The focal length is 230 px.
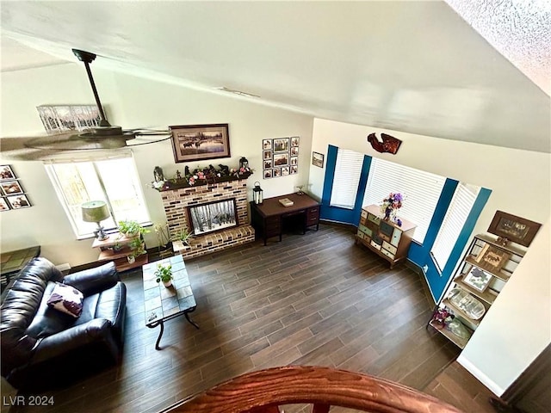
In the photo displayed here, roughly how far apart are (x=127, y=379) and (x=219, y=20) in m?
3.46

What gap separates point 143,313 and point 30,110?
3.00 metres

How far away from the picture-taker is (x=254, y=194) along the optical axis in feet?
15.7

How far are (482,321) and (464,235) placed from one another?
1.00 m

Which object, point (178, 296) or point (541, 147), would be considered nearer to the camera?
point (541, 147)

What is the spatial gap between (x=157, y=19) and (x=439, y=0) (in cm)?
57

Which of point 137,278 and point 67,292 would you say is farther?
point 137,278

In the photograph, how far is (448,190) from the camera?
3.41 metres

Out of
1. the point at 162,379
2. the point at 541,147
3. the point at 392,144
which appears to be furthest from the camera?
the point at 392,144

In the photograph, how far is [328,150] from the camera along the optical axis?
15.7 ft

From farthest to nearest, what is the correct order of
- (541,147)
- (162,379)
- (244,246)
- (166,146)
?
(244,246), (166,146), (162,379), (541,147)

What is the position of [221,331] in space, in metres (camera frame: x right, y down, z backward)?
(-0.72, 1.67, -3.06)

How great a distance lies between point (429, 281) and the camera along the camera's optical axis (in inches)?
146

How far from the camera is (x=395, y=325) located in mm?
3160

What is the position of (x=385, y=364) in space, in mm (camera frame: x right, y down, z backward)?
(1305, 1878, -2725)

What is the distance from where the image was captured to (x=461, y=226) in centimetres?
305

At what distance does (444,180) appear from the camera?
11.2 feet

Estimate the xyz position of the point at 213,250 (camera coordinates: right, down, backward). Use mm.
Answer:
(-1207, 870, -4496)

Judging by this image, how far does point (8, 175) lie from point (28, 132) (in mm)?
699

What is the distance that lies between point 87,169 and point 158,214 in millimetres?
1231

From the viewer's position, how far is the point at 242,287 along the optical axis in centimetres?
373

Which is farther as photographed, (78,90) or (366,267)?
(366,267)

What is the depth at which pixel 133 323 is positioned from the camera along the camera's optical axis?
316cm
